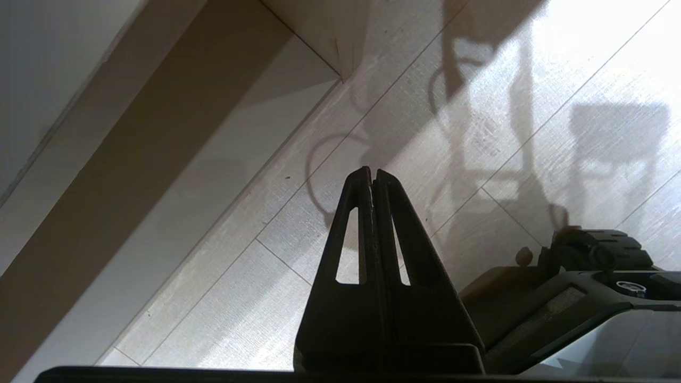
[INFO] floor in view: yes
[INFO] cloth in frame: no
